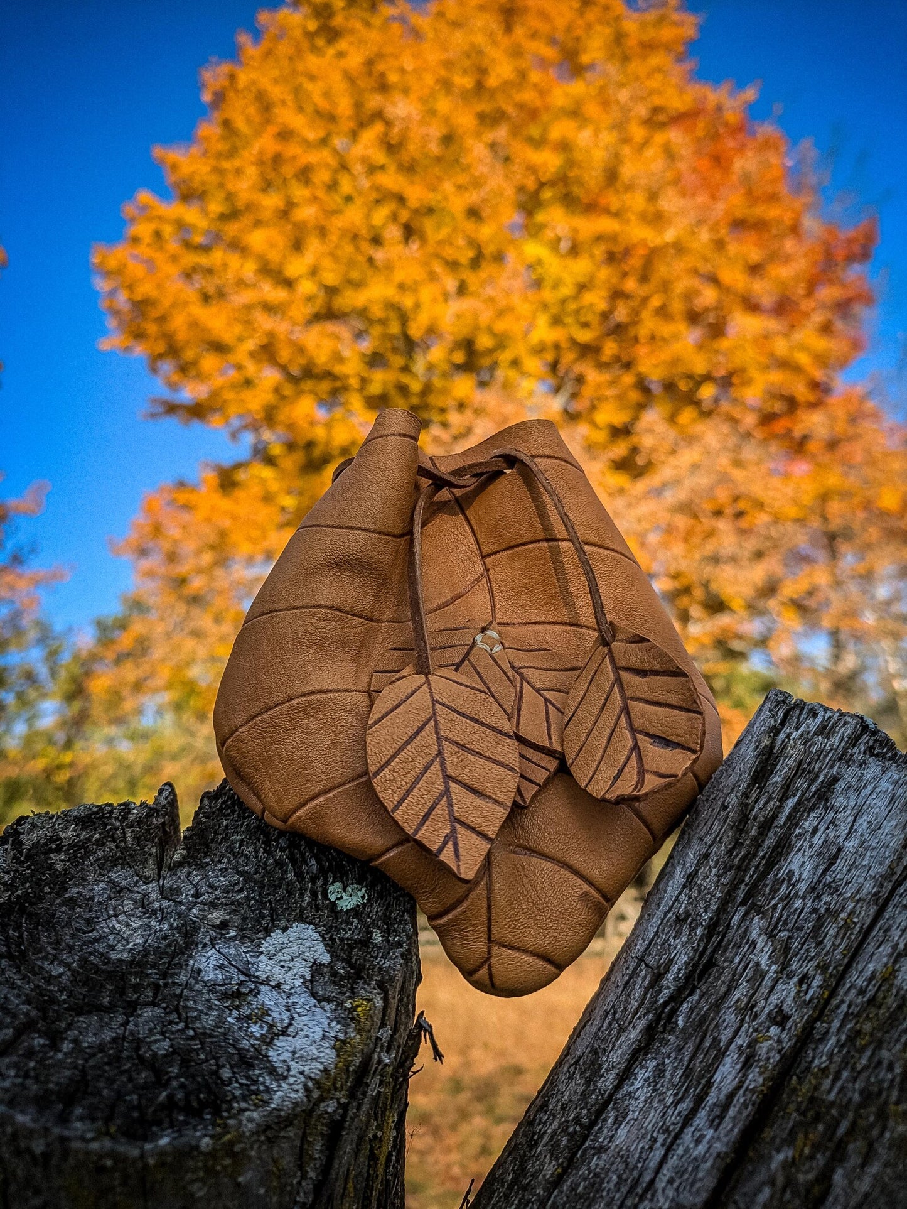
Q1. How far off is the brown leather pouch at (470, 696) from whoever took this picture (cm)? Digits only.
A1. 23.0

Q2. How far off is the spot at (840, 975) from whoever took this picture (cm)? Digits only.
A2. 19.5

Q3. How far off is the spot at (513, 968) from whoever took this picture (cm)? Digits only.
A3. 23.4

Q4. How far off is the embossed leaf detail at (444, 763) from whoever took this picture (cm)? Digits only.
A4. 22.0

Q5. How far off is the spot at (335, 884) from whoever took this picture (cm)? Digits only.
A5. 24.2

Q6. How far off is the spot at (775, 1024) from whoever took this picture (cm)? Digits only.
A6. 19.6

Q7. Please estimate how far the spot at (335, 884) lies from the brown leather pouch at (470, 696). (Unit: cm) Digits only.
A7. 6.5

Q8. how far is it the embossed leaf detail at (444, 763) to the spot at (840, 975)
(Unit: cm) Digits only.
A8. 10.0

